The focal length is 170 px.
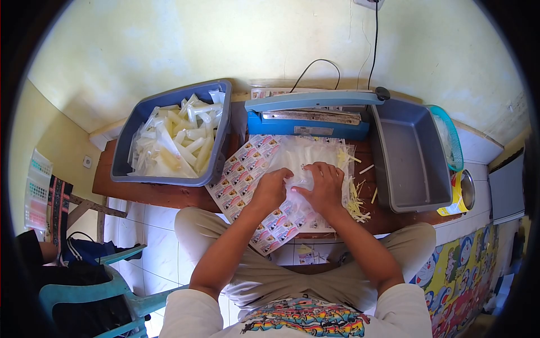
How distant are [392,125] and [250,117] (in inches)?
20.38

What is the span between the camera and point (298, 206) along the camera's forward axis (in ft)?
1.57

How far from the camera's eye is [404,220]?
0.45 metres

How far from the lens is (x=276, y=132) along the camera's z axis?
0.56 m

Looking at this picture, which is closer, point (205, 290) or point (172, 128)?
point (205, 290)

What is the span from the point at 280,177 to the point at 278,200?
0.06m

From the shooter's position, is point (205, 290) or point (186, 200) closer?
point (205, 290)

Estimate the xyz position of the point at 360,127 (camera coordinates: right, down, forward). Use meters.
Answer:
(0.279, -0.153, 0.481)

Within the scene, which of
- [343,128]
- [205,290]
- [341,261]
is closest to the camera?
[205,290]

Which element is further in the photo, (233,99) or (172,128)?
(233,99)

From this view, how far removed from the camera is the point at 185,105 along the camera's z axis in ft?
1.73

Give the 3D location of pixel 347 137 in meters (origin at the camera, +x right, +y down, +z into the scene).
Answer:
(0.248, -0.125, 0.526)

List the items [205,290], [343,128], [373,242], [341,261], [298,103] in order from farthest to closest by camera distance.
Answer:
[341,261] → [343,128] → [298,103] → [373,242] → [205,290]

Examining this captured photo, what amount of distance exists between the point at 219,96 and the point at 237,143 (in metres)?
0.18

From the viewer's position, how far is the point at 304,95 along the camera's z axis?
1.417 feet

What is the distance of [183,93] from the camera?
20.04 inches

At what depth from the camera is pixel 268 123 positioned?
1.698 ft

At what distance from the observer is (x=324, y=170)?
1.447ft

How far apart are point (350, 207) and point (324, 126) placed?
261mm

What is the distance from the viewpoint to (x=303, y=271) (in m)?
0.57

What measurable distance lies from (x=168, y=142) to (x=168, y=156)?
4.3 cm

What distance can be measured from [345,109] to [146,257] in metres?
1.27

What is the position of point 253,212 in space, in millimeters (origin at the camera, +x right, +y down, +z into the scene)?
(-42, 81, 375)
